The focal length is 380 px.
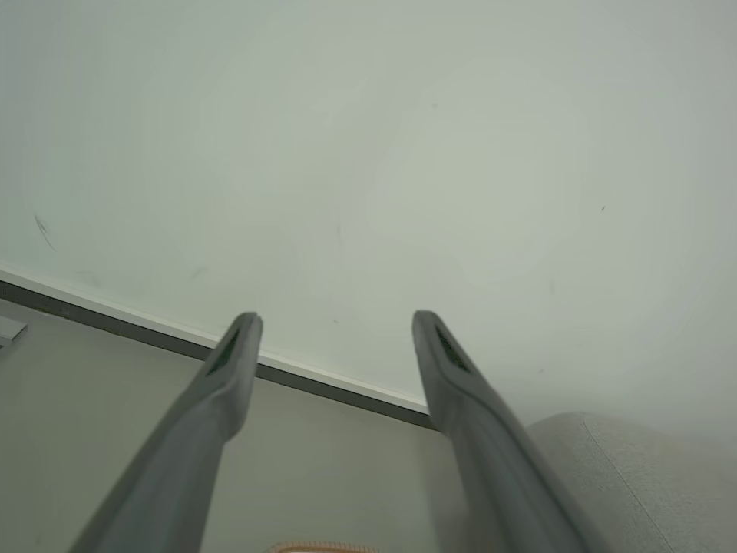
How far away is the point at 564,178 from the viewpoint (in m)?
0.660

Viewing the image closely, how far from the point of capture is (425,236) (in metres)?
0.679

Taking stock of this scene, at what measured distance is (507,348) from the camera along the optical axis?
82.7 centimetres

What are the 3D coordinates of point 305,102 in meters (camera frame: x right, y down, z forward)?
(-0.093, -0.256, 0.551)

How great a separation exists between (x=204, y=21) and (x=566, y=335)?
0.861 metres

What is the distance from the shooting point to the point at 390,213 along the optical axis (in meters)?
0.650

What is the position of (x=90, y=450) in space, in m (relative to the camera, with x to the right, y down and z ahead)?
(-0.414, 0.261, 0.497)

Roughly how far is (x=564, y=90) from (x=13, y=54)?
800mm

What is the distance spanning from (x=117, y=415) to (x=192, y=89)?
0.527 meters

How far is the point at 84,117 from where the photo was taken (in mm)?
513

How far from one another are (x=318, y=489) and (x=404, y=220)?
498 mm

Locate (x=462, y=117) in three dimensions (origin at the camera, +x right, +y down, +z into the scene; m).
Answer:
(0.141, -0.242, 0.592)

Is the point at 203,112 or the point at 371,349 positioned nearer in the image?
the point at 203,112

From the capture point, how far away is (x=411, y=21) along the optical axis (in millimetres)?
524

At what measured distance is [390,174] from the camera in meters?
0.618

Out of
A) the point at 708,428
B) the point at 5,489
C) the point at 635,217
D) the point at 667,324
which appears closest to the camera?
the point at 5,489

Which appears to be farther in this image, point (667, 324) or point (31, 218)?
point (667, 324)

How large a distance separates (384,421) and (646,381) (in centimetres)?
63.0

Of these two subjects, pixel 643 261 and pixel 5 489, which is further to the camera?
pixel 643 261

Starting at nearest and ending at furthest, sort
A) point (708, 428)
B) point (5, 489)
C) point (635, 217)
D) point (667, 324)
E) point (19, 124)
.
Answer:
1. point (5, 489)
2. point (19, 124)
3. point (635, 217)
4. point (667, 324)
5. point (708, 428)

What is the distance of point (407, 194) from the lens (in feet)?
2.093

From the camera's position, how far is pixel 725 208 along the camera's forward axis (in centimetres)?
72.2

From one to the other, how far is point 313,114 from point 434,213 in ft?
0.844
